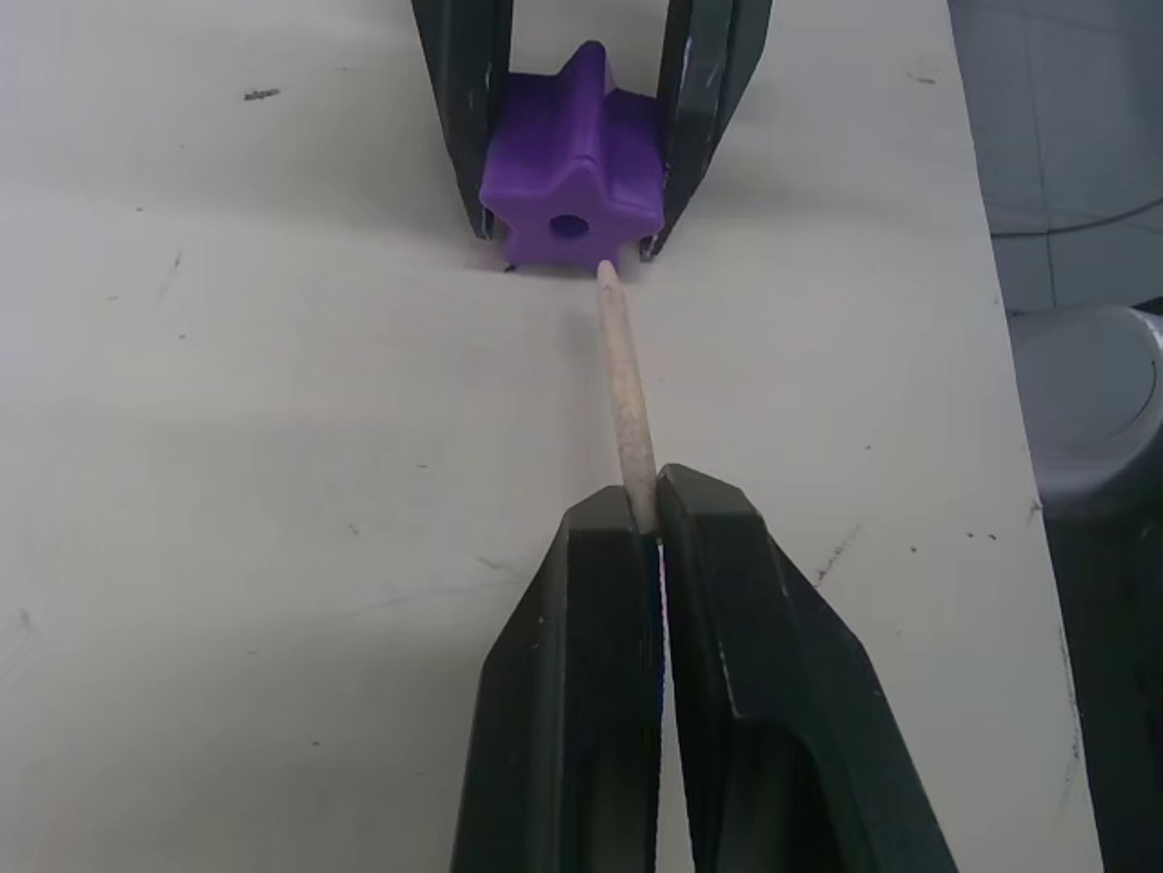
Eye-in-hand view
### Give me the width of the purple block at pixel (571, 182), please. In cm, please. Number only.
3.0

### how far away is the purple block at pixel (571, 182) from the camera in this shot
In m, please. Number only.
0.116

